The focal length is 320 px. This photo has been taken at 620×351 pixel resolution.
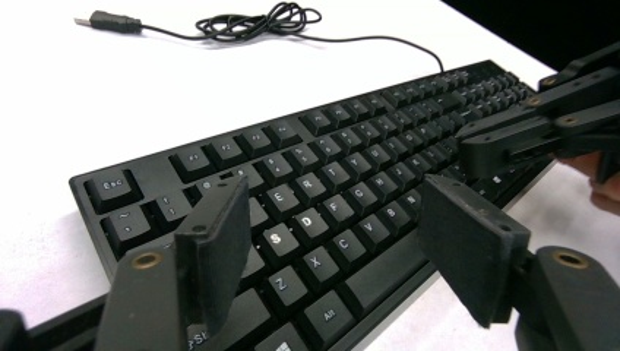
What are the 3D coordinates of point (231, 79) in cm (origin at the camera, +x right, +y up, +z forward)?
(-5.9, 7.4, 24.4)

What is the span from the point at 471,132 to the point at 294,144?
0.10m

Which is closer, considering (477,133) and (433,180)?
(433,180)

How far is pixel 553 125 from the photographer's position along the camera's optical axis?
15.0 cm

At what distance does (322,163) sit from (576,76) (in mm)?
149

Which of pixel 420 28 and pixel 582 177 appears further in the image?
pixel 420 28

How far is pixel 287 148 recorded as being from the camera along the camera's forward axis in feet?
0.59

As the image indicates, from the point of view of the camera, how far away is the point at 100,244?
0.12 metres

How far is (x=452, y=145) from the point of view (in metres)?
0.23

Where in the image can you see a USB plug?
[108,21]

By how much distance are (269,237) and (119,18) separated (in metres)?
0.22

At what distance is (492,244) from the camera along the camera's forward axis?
68 mm

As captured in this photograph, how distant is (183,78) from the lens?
229mm

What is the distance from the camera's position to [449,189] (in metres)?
0.09

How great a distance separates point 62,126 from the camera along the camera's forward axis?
0.17 meters

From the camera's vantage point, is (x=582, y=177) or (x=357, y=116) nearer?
(x=357, y=116)

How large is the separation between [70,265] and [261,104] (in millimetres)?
150

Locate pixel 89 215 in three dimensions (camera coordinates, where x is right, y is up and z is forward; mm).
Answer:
(-91, -17, 130)
